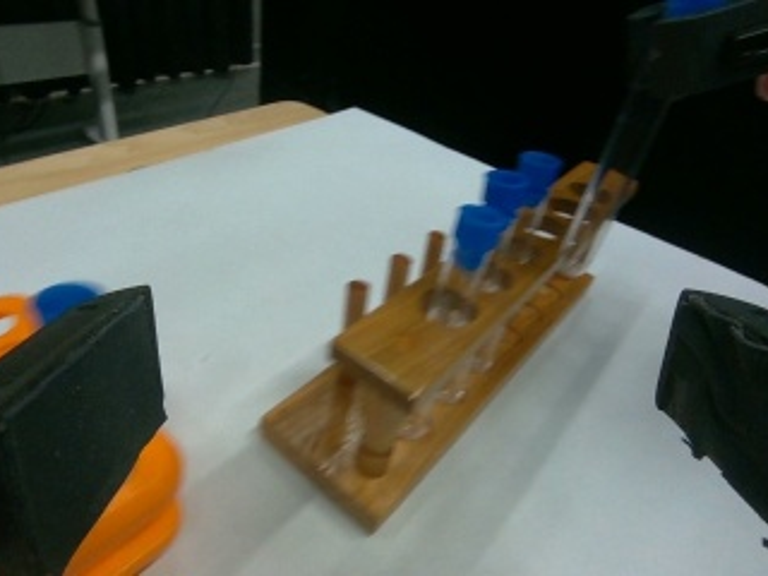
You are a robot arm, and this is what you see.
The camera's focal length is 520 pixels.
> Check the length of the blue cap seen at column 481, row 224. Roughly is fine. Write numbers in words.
Two centimetres.
